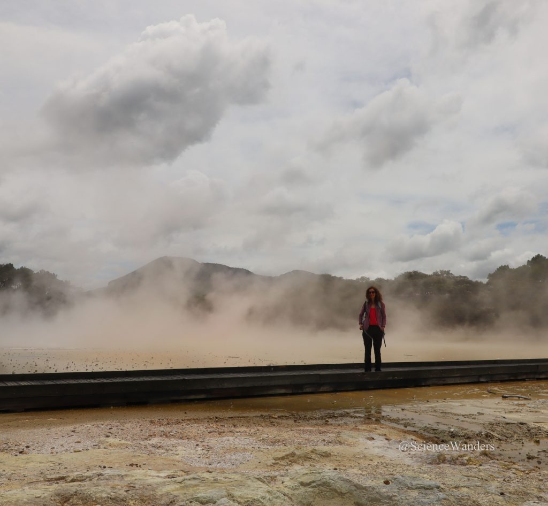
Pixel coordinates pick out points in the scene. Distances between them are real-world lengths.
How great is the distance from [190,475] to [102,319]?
2382 cm

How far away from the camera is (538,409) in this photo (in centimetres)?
639

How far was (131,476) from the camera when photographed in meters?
2.93

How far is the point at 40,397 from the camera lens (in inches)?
225

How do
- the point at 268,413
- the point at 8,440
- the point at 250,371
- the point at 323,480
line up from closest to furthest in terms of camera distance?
the point at 323,480 < the point at 8,440 < the point at 268,413 < the point at 250,371

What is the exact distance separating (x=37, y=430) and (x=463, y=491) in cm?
375

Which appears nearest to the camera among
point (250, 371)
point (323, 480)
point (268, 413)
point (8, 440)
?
point (323, 480)

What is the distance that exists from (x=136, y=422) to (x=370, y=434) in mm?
2325

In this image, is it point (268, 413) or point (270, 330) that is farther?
point (270, 330)

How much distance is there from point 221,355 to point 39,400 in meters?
9.46

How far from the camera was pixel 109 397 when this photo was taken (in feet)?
20.0

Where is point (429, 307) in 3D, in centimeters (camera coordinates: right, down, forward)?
(990, 345, 3181)

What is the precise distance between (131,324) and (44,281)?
34.9ft

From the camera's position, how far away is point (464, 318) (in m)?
31.3

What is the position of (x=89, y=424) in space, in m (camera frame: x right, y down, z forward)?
(-1.81, 1.68, 4.90)

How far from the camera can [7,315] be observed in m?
26.5

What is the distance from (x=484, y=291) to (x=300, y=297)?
1422 cm

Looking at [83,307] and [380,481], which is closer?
[380,481]

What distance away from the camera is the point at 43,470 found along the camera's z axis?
3158mm

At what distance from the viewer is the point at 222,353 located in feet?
52.3

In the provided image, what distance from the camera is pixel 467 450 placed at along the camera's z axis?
4.07 m

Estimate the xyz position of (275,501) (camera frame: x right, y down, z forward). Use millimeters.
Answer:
(7, 1284, 2584)
